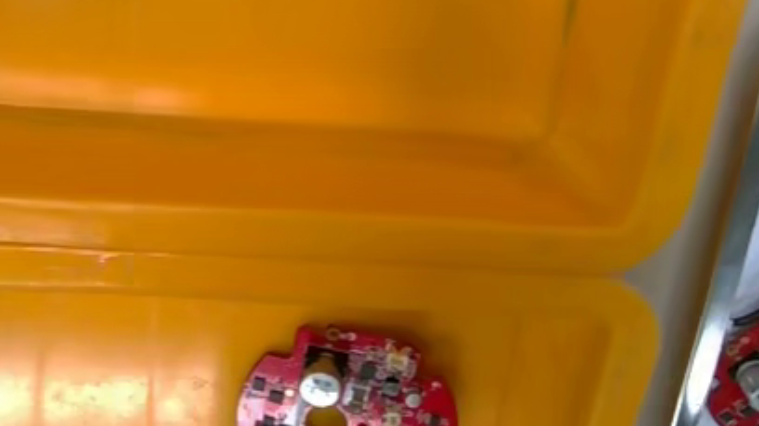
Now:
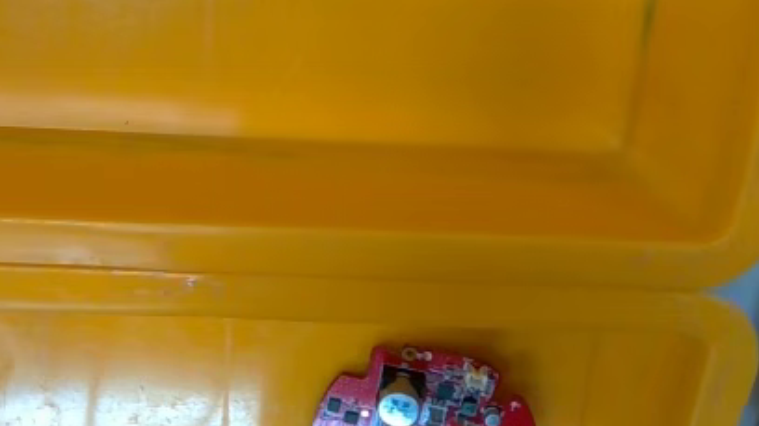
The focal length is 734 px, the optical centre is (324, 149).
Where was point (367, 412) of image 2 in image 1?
[291, 391]
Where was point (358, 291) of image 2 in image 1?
[270, 270]
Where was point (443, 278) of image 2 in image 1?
[355, 259]
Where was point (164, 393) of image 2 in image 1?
[89, 371]
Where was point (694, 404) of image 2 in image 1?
[600, 385]
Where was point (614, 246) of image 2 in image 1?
[523, 230]
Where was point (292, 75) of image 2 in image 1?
[218, 54]
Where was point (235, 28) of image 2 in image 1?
[160, 6]
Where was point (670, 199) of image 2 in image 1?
[583, 186]
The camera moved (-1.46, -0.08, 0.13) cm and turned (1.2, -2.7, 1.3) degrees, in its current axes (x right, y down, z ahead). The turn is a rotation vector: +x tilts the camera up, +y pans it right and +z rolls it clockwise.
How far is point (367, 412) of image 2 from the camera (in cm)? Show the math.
Match in image 1: (291, 391)
Lens distortion: small
Without the rotation = (291, 391) rotated by (-1.2, 2.7, -1.3) degrees = (331, 408)
Parallax in x = 331 - 367 = -36 px
Pixels from centre = 331 - 324 = 7 px
Depth = (focal length * move right - pixels from centre * move ahead) / parallax = (734 * (-1.46) - 7 * 0.13) / (-36) = (-1071.64 - 0.91) / (-36) = -1072.55 / (-36) = 29.8 cm
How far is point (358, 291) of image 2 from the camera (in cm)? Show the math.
Match in image 1: (270, 270)
Lens distortion: small
Without the rotation = (270, 270) rotated by (-1.2, 2.7, -1.3) degrees = (307, 286)
Parallax in x = 307 - 358 = -51 px
Pixels from centre = 307 - 324 = -17 px
Depth = (focal length * move right - pixels from centre * move ahead) / parallax = (734 * (-1.46) - (-17) * 0.13) / (-51) = (-1071.64 - (-2.21)) / (-51) = -1069.43 / (-51) = 21.0 cm
